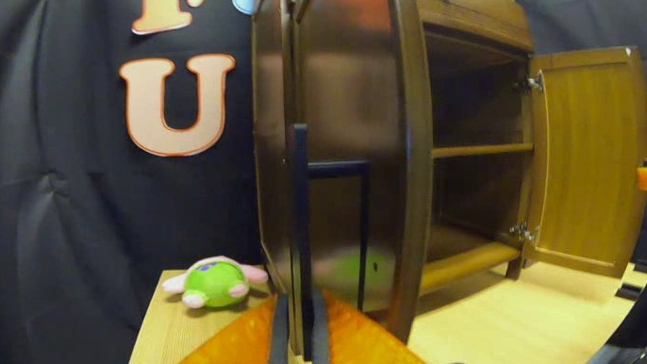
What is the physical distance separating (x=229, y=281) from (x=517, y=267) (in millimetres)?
662

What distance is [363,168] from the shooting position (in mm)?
146

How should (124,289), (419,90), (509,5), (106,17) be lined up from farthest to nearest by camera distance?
(124,289), (106,17), (509,5), (419,90)

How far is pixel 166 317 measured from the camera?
0.48m

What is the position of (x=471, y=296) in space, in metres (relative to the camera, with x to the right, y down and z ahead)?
(0.336, 0.296, 0.580)

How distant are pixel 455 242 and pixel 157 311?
700 millimetres

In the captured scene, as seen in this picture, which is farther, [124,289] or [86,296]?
[124,289]

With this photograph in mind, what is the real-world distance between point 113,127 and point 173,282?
503 millimetres

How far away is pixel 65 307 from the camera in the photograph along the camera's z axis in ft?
1.69

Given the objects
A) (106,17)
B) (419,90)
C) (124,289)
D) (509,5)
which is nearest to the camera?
(419,90)

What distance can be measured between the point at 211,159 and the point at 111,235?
41.5 centimetres

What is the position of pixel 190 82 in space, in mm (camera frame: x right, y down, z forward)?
(-346, -295, 698)

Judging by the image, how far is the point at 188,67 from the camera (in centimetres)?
68.6

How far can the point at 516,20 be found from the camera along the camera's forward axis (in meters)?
0.48

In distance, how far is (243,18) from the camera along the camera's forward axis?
71.1 cm

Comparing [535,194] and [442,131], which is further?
[442,131]

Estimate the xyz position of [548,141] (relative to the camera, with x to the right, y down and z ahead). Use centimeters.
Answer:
(48.4, -8.4, 50.9)

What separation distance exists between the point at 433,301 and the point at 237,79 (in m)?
0.78

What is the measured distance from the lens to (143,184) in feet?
2.38

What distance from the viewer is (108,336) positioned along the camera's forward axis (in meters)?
0.63

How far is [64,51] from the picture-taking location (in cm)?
53.4

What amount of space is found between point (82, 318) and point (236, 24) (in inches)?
41.61
